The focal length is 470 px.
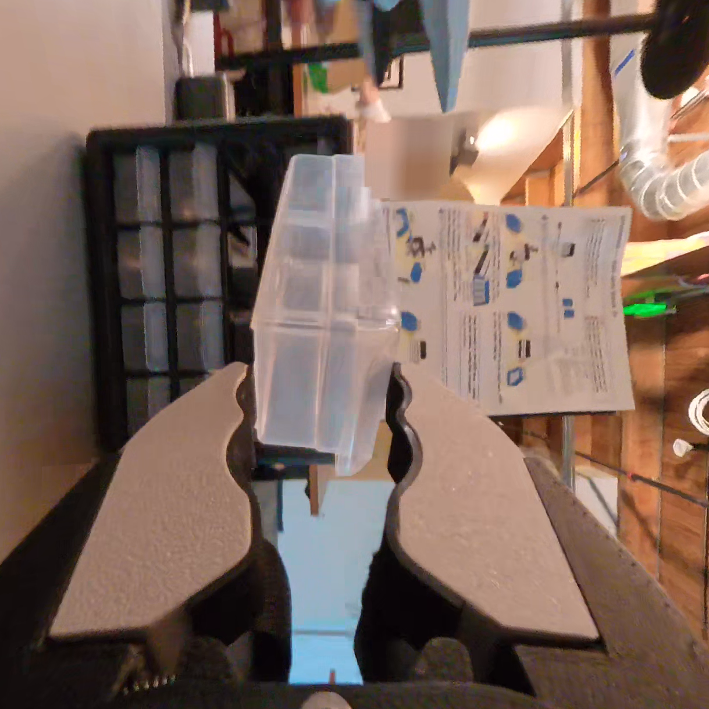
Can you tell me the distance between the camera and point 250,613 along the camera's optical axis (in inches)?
2.81

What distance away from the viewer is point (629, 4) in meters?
3.314

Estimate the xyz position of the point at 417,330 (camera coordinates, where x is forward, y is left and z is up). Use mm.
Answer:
(620, -79, 26)

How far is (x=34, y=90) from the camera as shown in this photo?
32.1 centimetres

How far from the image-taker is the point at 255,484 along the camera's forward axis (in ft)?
13.122

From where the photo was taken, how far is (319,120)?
36.5 cm

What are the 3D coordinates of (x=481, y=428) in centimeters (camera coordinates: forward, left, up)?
(10.2, -2.7, -1.7)

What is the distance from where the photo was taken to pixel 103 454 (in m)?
0.373

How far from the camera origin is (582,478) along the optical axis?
15.738 feet

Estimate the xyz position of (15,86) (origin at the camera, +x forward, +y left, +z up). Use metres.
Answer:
(0.304, 0.218, 0.168)

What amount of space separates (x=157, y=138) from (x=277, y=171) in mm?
93

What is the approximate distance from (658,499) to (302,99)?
4227mm

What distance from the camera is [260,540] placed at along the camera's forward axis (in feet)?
0.234

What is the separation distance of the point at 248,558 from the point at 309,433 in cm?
6.9

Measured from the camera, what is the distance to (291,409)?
13.3cm
